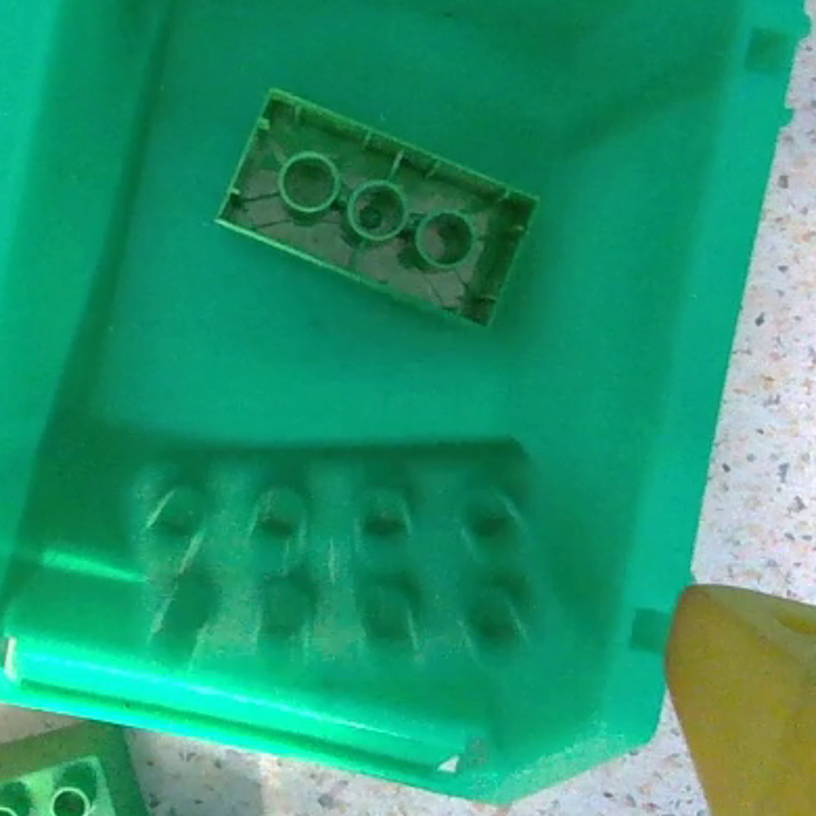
**Question:** To bring the green container at <101, 68> to the upside-down green brick at <379, 208>, should the robot move it toward the left or the right side of the image?
**Answer:** right

**Question:** Picture the gripper moving 20 centimeters forward the way it points: would its fingertips end up short of the green container at <101, 68>?
**Answer:** Nope.

